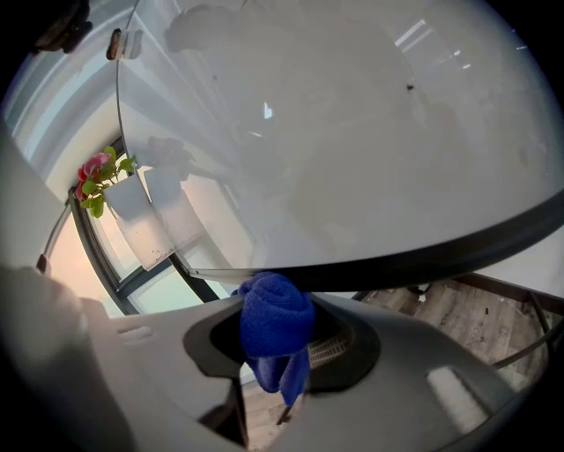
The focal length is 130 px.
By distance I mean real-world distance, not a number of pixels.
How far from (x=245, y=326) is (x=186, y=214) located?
115 millimetres

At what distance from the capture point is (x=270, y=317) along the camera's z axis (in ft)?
0.214

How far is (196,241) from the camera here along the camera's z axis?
0.135 meters

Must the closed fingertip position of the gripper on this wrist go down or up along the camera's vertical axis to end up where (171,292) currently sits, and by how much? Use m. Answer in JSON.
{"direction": "down", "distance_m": 0.404}

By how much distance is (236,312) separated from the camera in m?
0.068

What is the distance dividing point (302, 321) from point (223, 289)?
51.2 cm

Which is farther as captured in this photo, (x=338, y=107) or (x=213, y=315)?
(x=213, y=315)

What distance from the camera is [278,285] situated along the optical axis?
0.081 m

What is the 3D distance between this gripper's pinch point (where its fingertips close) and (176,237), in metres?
0.173

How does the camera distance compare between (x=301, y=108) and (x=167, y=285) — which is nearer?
(x=301, y=108)

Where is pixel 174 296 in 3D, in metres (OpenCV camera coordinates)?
(-0.734, 0.487, 0.709)

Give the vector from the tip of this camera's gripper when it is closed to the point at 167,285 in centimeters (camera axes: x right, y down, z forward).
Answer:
(-74.9, 34.7, 57.6)

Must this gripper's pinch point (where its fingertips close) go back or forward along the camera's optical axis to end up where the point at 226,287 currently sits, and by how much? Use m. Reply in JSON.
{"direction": "forward", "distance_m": 0.366}

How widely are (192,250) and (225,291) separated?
409 mm

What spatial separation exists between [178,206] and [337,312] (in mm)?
168

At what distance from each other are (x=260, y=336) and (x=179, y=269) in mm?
299

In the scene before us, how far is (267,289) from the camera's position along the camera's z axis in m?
0.079

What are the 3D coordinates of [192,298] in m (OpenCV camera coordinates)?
(-0.635, 0.524, 0.778)

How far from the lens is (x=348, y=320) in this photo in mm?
59

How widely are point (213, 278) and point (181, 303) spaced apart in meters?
0.958

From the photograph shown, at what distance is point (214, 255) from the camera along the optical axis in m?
0.127

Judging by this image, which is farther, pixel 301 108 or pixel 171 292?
pixel 171 292

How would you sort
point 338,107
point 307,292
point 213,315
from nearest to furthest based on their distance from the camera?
point 338,107, point 213,315, point 307,292

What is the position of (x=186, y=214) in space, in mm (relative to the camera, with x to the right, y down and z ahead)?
(-97, -11, 119)

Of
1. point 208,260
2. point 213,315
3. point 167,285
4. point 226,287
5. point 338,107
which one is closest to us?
point 338,107

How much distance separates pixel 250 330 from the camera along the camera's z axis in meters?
0.064

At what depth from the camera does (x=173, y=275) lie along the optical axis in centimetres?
70.2
